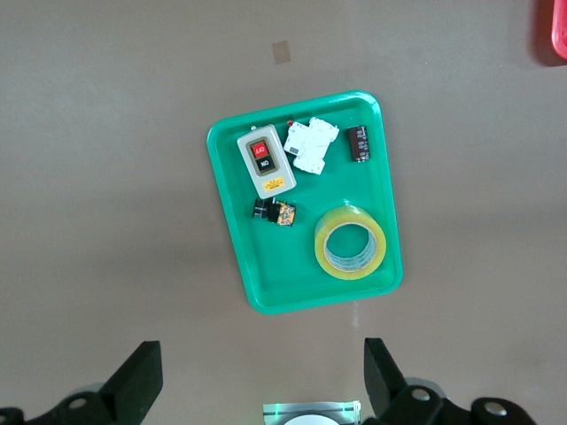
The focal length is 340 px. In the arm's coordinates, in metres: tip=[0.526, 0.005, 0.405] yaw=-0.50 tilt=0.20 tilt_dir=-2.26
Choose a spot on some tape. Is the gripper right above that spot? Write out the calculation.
Tape: at (323, 252)
Where the gripper would land: (288, 190)
Error right in the picture ≈ 0.054 m
Error up in the picture ≈ -0.099 m
Picture right, in the arm's axes = (cos(yaw), sin(yaw)) = (cos(-0.50), sin(-0.50)) = (0.878, -0.479)
Picture up, in the arm's axes = (-sin(yaw), cos(yaw)) = (0.479, 0.878)
Move = error right × picture right + error up × picture up = 0.054 × (0.878, -0.479) + (-0.099) × (0.479, 0.878) = (0.000, -0.113) m
Target = tip + move = (0.526, 0.005) + (0.000, -0.113) = (0.526, -0.108) m
Distance to move = √(0.000² + (-0.113)²) = 0.113 m
Lined up (within 0.02 m)? 0.113 ≥ 0.02, so no
